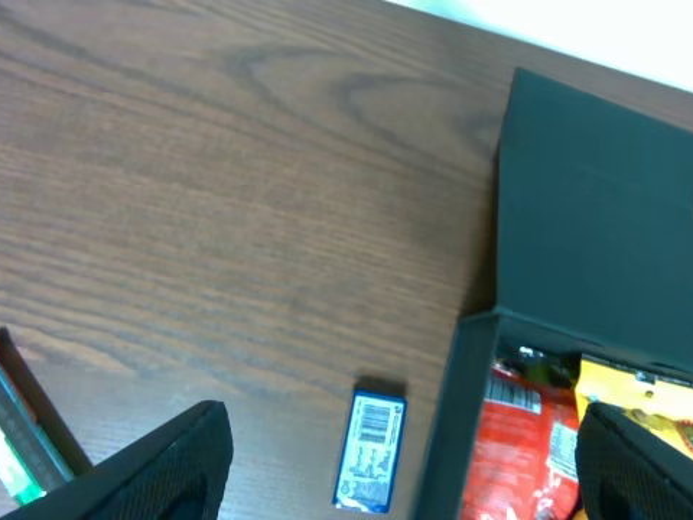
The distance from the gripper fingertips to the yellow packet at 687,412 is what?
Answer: 31.9cm
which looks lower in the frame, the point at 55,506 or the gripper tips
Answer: The point at 55,506
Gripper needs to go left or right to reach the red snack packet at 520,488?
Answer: Right
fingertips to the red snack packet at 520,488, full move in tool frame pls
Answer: 7.8cm to the right; 19.3cm down; 13.5cm forward
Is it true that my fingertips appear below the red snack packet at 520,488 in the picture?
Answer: No
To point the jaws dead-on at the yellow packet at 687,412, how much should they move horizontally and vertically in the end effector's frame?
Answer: 20.4cm to the right; 16.9cm down
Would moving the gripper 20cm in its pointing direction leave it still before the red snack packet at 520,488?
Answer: No
